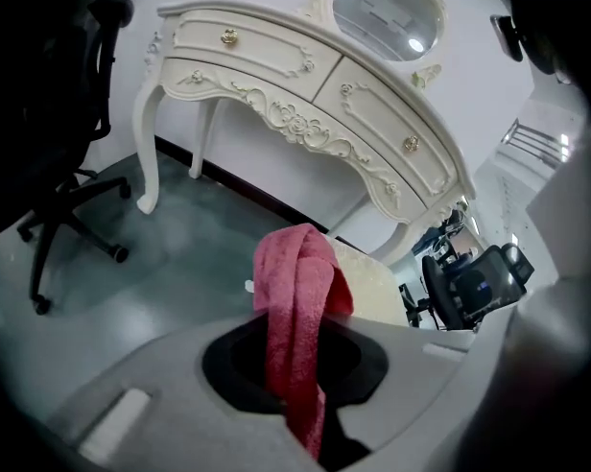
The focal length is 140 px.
How much farther from the viewer is the seat at (373, 280) than the cloth at (295, 309)? about 214 mm
What is the depth value of point (397, 253)? about 433 mm
what depth is point (249, 306) at about 539 mm
Which is further off, point (252, 176) or point (235, 275)? point (252, 176)
Which object lies further away from the lens, point (241, 230) or point (186, 276)? point (241, 230)
